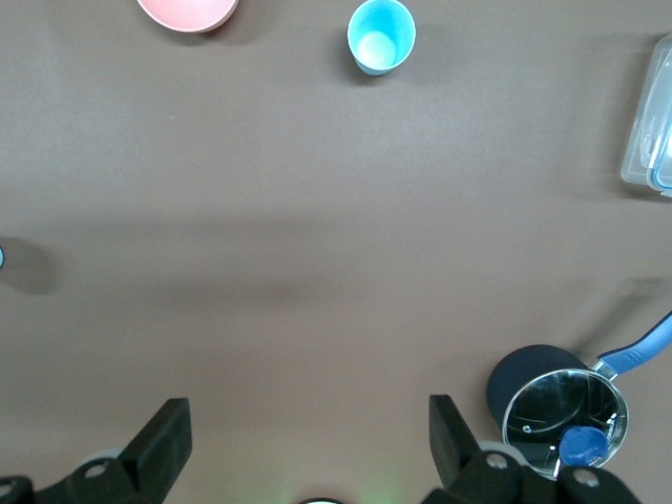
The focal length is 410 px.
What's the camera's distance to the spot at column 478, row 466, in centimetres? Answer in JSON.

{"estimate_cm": 10}

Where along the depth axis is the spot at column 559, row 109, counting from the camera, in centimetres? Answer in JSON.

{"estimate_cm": 54}

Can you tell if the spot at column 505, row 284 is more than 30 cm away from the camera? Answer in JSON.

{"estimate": true}

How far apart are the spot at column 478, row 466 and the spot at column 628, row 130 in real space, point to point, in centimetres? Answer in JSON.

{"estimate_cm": 61}

